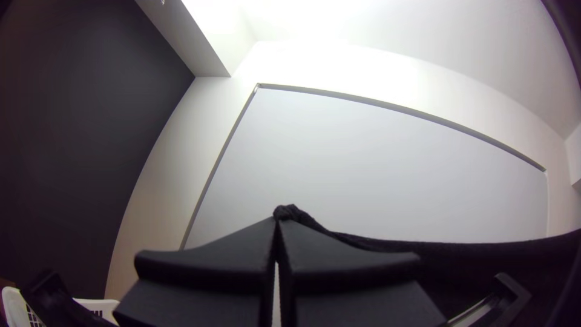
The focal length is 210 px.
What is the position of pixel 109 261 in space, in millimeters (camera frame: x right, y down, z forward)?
(-1129, 643, 972)

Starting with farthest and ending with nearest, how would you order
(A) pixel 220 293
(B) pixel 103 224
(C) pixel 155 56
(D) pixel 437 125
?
(C) pixel 155 56
(B) pixel 103 224
(D) pixel 437 125
(A) pixel 220 293

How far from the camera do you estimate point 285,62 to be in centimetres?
111.8

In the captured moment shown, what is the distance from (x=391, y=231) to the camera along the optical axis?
63.4 centimetres

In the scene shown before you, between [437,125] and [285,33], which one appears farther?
[285,33]

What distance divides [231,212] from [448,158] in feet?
3.13

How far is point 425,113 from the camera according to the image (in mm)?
727

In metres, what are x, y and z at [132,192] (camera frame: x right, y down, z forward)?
(-0.941, 0.168, 1.135)

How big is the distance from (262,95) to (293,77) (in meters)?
0.19

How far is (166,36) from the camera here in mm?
1022

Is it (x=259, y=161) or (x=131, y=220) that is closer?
(x=259, y=161)

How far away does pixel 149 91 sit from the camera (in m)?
1.09

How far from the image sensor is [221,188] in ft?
3.03

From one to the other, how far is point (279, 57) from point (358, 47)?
0.48 meters

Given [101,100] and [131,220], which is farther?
[131,220]

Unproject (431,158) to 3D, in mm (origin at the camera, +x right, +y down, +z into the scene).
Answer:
(625, -34, 671)

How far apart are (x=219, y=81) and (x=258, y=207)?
0.89 metres

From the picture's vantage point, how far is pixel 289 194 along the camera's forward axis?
0.81 metres

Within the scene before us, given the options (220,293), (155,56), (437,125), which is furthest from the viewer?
(155,56)

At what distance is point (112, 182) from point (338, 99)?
1350 mm

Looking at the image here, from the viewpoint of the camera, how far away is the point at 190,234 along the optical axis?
2.886 ft

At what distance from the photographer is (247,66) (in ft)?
4.00

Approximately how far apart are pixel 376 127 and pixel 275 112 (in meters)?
0.48
